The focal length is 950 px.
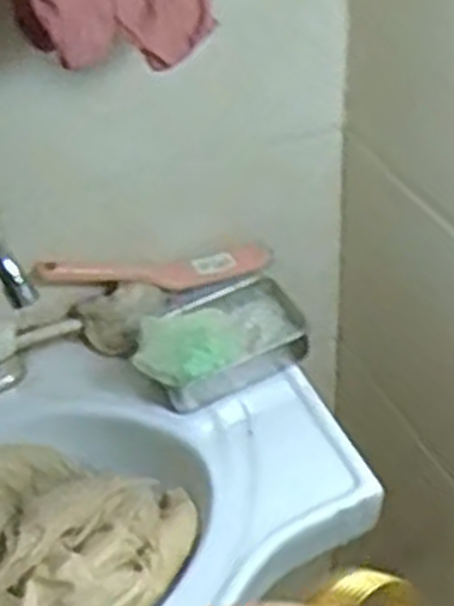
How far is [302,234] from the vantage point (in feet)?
3.505

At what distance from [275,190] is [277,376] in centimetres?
23.6

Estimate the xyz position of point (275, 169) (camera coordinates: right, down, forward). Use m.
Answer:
(0.052, -0.143, 1.013)

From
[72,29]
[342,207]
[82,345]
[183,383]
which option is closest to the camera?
[72,29]

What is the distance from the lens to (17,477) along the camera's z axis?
873 millimetres

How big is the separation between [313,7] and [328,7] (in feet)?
0.051

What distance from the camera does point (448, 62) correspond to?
835 millimetres

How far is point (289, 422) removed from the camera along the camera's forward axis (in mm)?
859

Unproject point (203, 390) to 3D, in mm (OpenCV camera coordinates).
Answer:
(-19, 76, 861)

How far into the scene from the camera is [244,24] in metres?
0.884

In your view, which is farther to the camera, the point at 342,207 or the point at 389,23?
the point at 342,207

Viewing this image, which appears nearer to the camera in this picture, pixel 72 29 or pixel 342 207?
pixel 72 29

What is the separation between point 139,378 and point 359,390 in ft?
1.092

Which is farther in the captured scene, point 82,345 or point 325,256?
point 325,256

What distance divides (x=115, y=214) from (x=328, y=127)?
9.43 inches

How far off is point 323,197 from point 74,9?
441 mm

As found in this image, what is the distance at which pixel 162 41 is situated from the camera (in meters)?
0.718

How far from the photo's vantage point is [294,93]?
0.956 meters

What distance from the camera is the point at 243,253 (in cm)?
97.5

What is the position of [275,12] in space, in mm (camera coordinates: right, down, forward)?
(46, -275, 884)

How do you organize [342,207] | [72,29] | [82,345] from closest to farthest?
[72,29] → [82,345] → [342,207]

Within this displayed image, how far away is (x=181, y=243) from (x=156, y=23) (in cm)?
35.1

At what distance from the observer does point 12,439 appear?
0.880 meters
